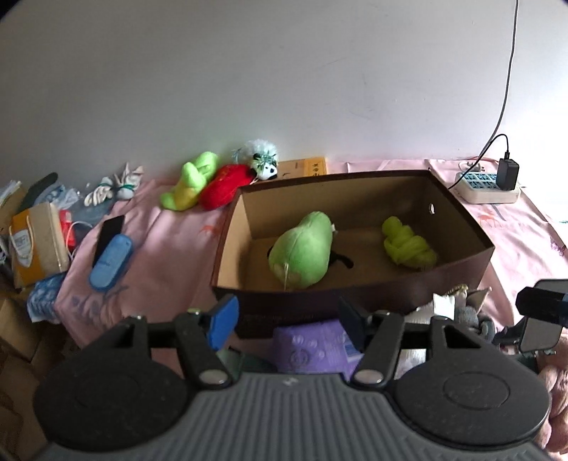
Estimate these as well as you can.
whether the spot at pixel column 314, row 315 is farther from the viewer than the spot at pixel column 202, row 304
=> Nope.
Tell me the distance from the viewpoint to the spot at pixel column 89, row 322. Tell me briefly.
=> Depth: 14.9 inches.
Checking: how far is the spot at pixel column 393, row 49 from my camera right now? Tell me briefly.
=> Maybe 18.8 inches.
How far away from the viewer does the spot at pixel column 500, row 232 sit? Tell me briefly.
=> 15.6 inches from the camera.
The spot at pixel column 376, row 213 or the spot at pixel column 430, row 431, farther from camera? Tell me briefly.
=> the spot at pixel column 376, row 213
